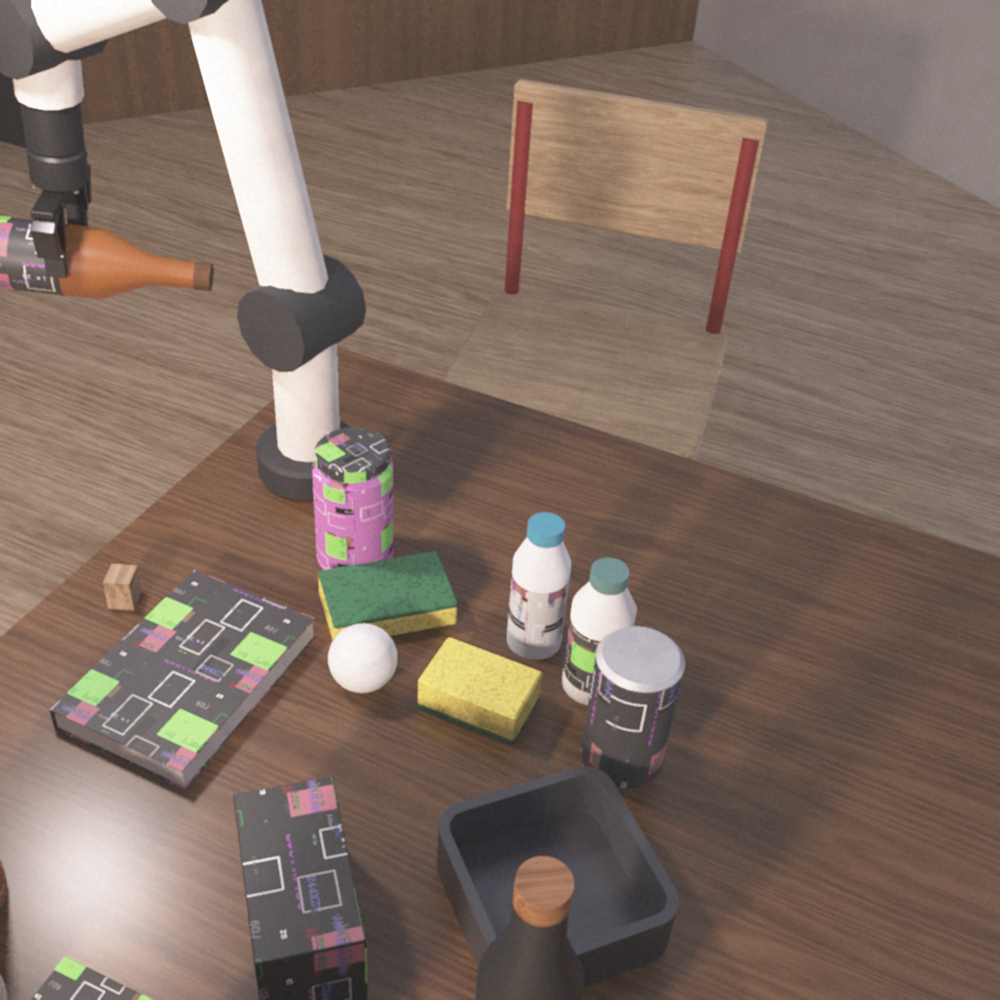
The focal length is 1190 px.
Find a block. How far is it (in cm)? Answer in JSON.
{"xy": [122, 586], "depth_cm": 103.8}
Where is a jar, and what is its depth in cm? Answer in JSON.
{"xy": [353, 498], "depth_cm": 103.3}
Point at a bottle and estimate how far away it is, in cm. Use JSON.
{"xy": [595, 621], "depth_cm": 94.4}
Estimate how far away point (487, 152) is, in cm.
384.5
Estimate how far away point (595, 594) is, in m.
0.94
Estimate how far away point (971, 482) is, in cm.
262.1
